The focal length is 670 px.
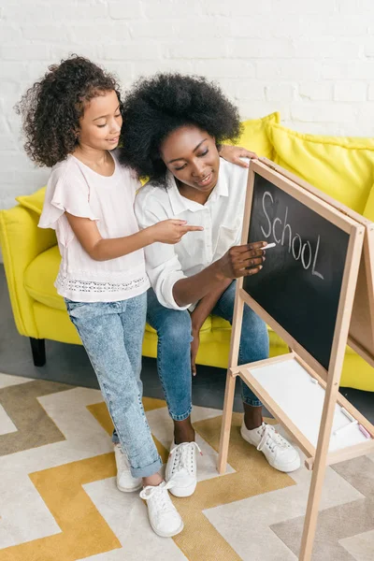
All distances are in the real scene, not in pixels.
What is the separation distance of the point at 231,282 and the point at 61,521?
828 millimetres

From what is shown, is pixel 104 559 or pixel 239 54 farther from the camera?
pixel 239 54

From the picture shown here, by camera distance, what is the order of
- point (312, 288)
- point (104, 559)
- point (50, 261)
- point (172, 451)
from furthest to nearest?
point (50, 261) > point (172, 451) > point (104, 559) > point (312, 288)

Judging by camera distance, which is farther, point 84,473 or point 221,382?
point 221,382

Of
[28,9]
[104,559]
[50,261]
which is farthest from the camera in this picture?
[28,9]

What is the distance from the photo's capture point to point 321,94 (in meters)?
2.58

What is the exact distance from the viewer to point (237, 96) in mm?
2693

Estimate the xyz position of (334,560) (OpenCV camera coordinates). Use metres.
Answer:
(0.36, 0.68, 1.62)

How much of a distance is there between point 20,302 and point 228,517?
108 cm

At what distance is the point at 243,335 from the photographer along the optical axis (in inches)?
75.8

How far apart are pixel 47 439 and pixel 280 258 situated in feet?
3.38

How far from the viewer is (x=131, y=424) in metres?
1.76

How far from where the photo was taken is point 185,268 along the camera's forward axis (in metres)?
1.99

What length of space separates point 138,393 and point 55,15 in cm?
178

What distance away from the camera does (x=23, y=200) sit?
2.30 meters

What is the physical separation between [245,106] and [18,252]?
1.09 m

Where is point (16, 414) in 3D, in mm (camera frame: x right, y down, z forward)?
(-564, 444, 2213)

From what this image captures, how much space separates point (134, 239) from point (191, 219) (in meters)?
0.38

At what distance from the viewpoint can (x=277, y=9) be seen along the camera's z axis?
2488 millimetres

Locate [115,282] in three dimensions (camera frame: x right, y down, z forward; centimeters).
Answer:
(-18, 1, 167)

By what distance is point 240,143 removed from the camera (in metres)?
2.40

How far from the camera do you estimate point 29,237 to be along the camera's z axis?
2307mm

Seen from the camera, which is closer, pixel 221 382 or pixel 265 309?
pixel 265 309
